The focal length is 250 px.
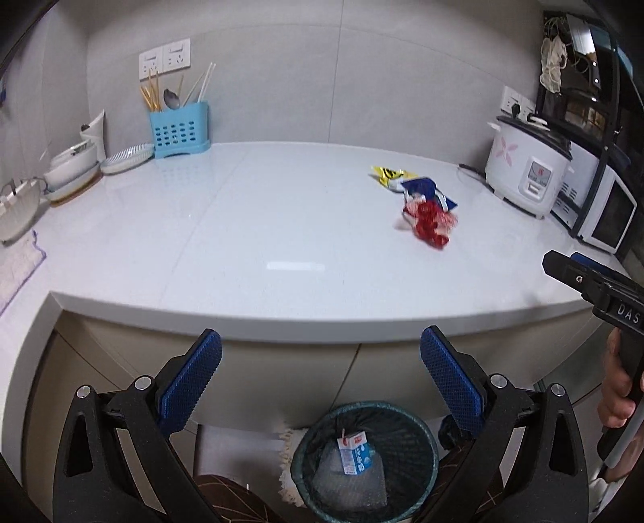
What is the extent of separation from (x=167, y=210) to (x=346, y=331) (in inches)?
11.99

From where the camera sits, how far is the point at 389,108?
0.536m

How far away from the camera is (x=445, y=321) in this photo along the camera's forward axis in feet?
0.713

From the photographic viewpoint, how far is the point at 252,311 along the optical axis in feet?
0.664

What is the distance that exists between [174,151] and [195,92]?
0.167m

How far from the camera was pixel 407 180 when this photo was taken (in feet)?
1.278

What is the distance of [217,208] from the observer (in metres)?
0.321

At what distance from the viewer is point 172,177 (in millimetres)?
407

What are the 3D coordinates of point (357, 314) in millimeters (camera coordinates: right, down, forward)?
(33, 43, 209)

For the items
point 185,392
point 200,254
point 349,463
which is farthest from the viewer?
point 349,463

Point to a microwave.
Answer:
(604, 209)

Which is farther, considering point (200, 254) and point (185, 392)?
point (200, 254)

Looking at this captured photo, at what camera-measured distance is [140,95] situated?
43.3 centimetres

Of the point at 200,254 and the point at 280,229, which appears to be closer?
the point at 200,254

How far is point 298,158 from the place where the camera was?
1.624 ft

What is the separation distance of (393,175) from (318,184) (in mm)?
143

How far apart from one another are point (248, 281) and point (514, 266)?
1.180 feet

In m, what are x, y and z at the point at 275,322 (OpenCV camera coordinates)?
(-0.037, 0.049, 0.202)
